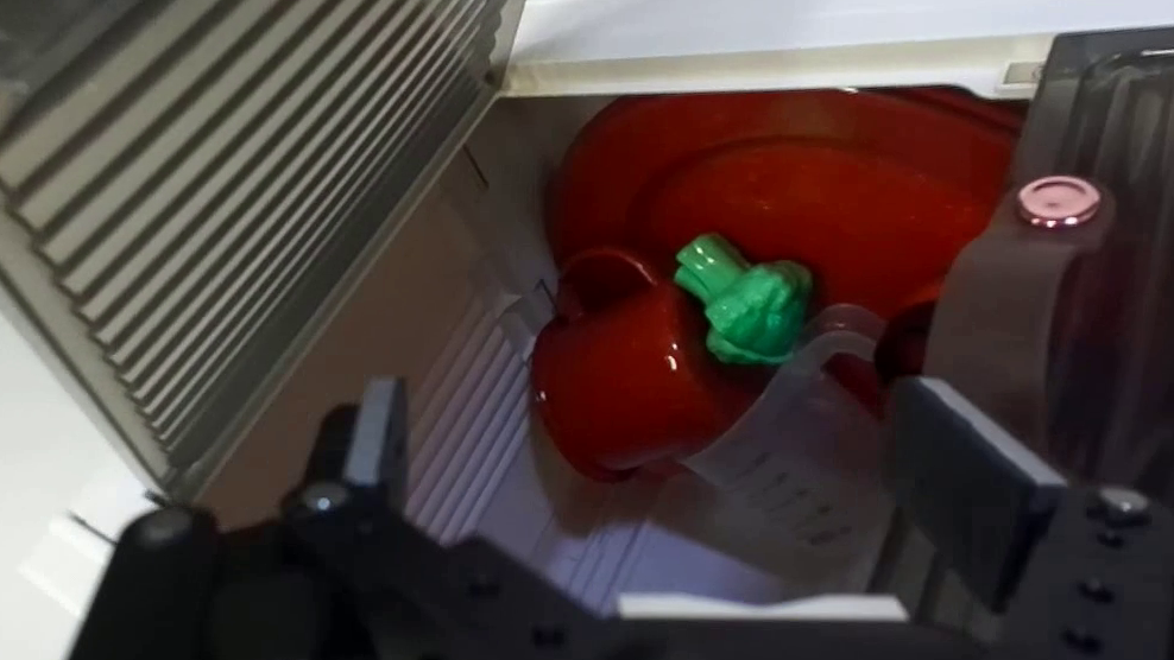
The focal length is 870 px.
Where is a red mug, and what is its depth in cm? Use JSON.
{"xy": [638, 398], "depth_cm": 39.9}
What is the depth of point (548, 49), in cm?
32.5
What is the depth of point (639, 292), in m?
0.41
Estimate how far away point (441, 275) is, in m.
0.40
